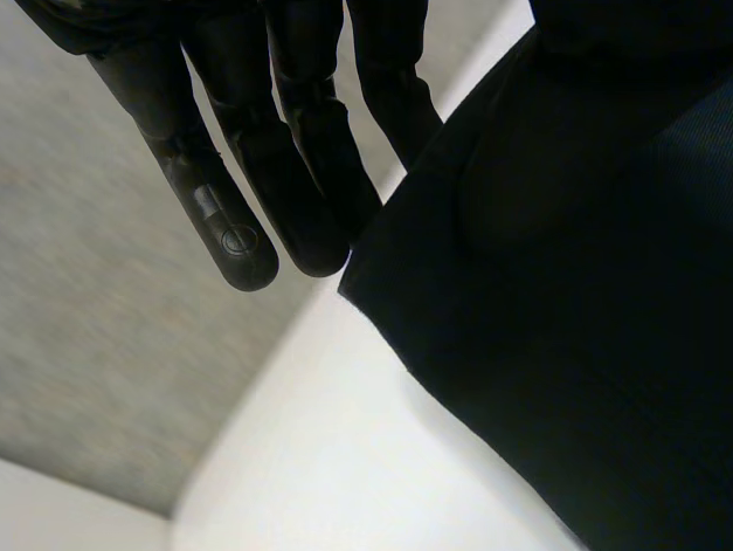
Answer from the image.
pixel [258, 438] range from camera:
587 mm
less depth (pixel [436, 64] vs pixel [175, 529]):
pixel [175, 529]
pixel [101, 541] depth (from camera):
557 mm
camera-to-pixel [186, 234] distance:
628 mm
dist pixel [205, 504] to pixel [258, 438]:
117 mm
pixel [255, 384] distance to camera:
685 mm
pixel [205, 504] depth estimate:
594 mm
